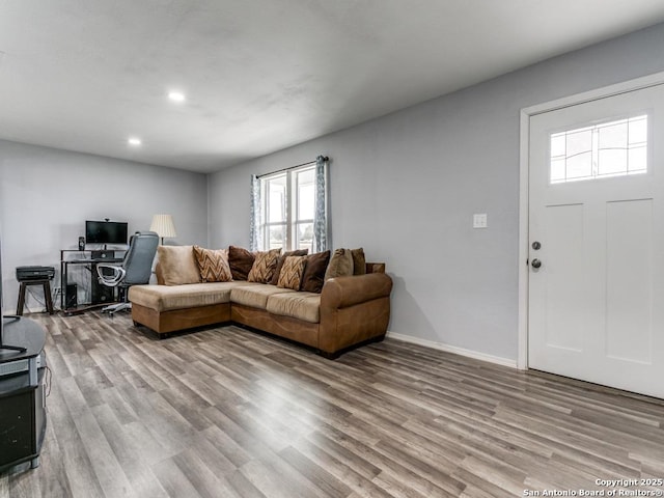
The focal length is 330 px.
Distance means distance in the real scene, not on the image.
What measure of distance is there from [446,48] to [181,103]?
2.61 metres

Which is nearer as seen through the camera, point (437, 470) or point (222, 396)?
point (437, 470)

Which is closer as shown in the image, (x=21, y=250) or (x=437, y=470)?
(x=437, y=470)

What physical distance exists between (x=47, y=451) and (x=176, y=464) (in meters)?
0.69

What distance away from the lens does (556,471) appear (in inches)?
57.6

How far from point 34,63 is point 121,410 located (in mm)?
2773

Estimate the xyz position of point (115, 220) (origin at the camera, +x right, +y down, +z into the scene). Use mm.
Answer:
(-3743, -494, 5625)

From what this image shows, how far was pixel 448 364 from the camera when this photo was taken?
9.16 ft

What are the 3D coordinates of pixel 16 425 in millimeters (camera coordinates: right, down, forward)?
(-1388, 777, 1428)

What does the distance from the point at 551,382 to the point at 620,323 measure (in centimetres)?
63

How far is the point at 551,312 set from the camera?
8.45ft

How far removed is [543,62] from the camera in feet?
8.52

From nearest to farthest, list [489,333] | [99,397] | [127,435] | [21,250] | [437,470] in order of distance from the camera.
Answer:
[437,470], [127,435], [99,397], [489,333], [21,250]

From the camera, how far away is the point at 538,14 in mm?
2043

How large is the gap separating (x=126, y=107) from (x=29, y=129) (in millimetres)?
1756

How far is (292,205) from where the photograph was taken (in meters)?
5.00

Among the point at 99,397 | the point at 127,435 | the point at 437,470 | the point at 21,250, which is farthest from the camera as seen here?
the point at 21,250

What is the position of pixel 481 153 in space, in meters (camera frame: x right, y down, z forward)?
(1.36, -0.87, 2.94)

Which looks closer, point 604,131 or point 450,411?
point 450,411

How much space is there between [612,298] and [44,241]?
690 centimetres

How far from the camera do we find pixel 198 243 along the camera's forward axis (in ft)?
22.0

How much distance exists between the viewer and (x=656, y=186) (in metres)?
2.16

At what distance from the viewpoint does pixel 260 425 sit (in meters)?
1.84
